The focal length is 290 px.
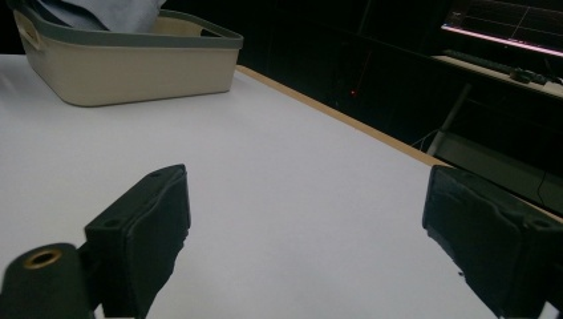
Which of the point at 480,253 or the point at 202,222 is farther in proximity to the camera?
the point at 202,222

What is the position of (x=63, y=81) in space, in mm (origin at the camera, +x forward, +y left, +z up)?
(320, 243, 87)

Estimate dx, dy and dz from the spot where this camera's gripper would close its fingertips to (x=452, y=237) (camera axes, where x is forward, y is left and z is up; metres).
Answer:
(-0.030, -0.040, -0.016)

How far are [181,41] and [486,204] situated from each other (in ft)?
1.28

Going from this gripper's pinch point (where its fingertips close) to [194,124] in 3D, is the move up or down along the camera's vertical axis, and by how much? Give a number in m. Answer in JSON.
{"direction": "up", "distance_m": 0.051}

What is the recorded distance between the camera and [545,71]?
1.27 m

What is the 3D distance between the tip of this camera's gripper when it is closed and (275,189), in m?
0.18

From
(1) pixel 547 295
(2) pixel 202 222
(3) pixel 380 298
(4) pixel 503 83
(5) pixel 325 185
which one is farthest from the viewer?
(4) pixel 503 83

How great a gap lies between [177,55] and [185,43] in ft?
0.06

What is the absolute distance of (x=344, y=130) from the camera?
0.46m

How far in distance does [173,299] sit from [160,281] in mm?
114

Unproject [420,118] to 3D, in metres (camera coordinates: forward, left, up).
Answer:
(1.648, -0.798, 0.232)

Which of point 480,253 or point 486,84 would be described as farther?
point 486,84

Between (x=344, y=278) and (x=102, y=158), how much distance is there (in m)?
0.23

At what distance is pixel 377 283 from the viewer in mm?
214

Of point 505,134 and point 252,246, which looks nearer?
point 252,246

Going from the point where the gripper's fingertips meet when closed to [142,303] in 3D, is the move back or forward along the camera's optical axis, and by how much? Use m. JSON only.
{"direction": "back", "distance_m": 0.046}

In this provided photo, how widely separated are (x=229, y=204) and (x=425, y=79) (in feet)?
5.26

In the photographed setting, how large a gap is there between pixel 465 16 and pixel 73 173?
1.71m

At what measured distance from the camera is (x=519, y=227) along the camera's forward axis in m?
0.06

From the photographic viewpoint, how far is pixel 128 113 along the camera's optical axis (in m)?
0.35

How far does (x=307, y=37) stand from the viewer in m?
1.52

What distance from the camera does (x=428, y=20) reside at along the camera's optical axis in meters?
1.38

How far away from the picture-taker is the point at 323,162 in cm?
35.4

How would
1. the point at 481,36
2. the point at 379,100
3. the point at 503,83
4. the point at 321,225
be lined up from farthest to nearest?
1. the point at 379,100
2. the point at 481,36
3. the point at 503,83
4. the point at 321,225

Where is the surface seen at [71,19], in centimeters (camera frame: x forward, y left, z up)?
(34.3, 25.1, 16.8)

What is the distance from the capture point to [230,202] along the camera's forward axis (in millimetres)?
255
